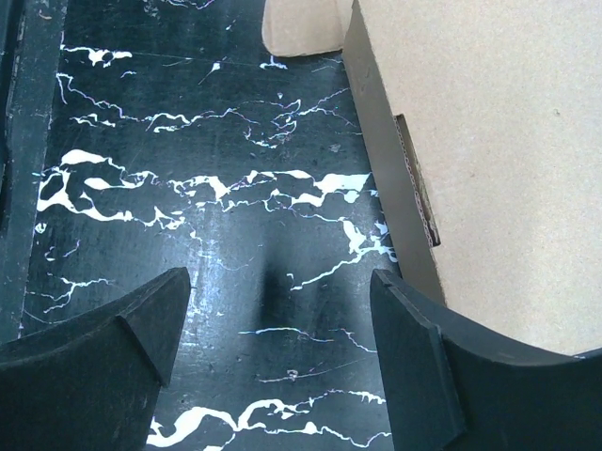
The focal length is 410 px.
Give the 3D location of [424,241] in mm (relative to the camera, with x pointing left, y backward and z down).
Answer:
(-54, -180, 7)

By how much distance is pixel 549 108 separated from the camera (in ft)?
0.583

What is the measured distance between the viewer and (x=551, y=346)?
0.171 m

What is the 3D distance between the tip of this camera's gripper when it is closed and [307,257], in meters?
0.090

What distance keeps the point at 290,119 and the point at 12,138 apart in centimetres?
17.3

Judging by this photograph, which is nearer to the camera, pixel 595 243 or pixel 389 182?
pixel 595 243

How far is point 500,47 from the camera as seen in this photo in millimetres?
180

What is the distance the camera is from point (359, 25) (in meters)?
0.189

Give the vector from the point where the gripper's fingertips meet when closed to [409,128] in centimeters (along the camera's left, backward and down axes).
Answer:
(-5.6, -2.9, -6.1)

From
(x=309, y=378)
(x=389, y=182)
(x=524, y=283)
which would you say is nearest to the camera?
(x=524, y=283)

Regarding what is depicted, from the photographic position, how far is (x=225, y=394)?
233 millimetres

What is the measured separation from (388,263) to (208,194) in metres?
0.113

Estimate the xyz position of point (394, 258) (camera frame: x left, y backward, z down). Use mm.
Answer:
(-54, -237, 19)

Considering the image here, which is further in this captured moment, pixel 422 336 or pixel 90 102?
pixel 90 102

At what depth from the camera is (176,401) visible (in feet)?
0.763

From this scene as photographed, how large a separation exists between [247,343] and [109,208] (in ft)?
0.376

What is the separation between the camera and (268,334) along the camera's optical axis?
235 mm

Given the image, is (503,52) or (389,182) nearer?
(503,52)

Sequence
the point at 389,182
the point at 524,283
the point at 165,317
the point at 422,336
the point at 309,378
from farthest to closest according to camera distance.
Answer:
the point at 309,378 → the point at 389,182 → the point at 524,283 → the point at 165,317 → the point at 422,336

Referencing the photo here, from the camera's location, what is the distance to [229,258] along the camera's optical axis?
23.8 centimetres

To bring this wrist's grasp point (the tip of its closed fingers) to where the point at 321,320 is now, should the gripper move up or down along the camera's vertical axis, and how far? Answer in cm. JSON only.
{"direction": "down", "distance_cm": 3.6}

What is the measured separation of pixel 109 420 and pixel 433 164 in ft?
0.492

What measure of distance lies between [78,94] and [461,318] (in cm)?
25.0

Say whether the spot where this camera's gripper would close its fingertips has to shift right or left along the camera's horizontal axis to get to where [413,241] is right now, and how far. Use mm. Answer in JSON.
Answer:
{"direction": "right", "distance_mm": 62}

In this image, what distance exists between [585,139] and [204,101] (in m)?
0.197

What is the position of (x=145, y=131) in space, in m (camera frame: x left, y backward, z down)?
(0.094, -0.244, -0.057)

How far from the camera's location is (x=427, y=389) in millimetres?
86
